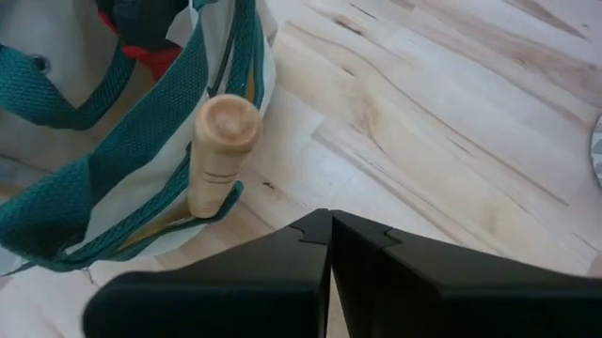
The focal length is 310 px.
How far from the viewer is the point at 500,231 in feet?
0.722

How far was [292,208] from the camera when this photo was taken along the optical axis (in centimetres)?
23.9

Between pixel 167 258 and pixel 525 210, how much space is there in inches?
10.76

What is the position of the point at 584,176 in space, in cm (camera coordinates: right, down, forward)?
(20.8, 0.4, 22.3)

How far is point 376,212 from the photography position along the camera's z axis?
0.761 ft

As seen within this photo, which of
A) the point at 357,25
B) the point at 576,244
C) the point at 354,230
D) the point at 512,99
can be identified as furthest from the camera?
the point at 357,25

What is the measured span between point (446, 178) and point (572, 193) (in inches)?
3.50

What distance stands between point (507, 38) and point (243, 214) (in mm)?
265

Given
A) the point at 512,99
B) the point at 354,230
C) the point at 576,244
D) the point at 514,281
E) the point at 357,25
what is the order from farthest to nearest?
1. the point at 357,25
2. the point at 512,99
3. the point at 576,244
4. the point at 354,230
5. the point at 514,281

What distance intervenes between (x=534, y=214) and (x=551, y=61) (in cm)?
12.8

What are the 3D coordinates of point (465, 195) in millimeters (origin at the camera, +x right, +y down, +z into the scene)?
(123, 19, 228)

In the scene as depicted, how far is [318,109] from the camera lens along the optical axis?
0.257m

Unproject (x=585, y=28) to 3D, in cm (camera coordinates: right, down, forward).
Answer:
(23.3, -11.7, 25.0)

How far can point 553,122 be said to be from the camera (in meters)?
0.234

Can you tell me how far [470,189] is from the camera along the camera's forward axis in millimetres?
229

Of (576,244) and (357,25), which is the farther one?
(357,25)

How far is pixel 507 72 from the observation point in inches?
9.76

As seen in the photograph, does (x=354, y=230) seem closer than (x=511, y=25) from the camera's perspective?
Yes

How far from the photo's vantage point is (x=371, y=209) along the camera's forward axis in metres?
0.233

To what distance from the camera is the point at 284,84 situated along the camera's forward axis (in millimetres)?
266

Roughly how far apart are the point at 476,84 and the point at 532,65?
0.049m

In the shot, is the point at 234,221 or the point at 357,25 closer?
the point at 234,221

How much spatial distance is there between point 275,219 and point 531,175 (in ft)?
0.647
